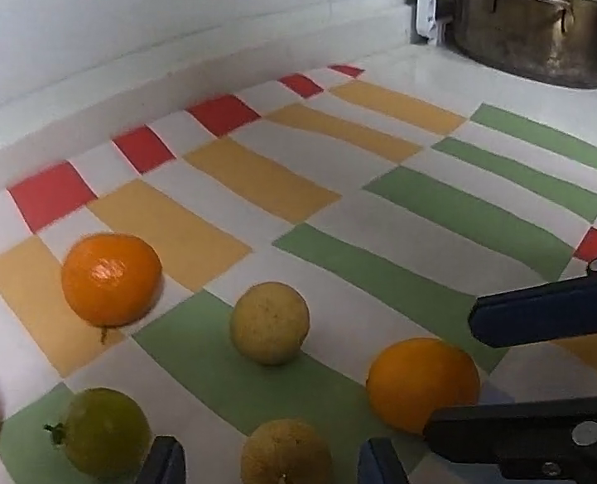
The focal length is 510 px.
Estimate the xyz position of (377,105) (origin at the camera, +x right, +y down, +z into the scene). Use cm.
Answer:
(6.0, -10.4, 37.2)

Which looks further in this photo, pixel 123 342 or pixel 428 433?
pixel 123 342

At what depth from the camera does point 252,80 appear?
38.3cm

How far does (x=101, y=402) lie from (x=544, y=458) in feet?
0.400

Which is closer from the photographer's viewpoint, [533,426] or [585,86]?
[533,426]

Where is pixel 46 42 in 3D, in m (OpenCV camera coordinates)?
(-0.148, -0.127, 0.266)

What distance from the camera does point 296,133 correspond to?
33.4 centimetres

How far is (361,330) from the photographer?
7.50 inches

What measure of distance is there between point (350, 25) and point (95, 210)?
311 mm

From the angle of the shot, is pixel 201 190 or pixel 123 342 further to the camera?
pixel 201 190

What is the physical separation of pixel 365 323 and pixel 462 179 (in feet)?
0.441

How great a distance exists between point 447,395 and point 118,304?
12.1cm

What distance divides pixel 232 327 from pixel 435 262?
0.101m

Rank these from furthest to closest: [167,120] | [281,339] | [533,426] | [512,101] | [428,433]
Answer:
[512,101] → [167,120] → [281,339] → [428,433] → [533,426]

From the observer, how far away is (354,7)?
1.546ft

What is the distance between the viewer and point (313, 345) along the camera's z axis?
0.185m

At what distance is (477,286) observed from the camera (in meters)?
0.210

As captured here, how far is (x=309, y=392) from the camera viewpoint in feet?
0.549

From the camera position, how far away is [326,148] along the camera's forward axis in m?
0.316

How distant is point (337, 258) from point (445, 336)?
6.3cm

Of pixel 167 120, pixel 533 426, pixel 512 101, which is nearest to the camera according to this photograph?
pixel 533 426

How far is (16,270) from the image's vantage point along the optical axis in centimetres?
22.7

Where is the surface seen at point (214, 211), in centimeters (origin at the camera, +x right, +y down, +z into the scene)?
(-4.3, -1.6, 26.0)
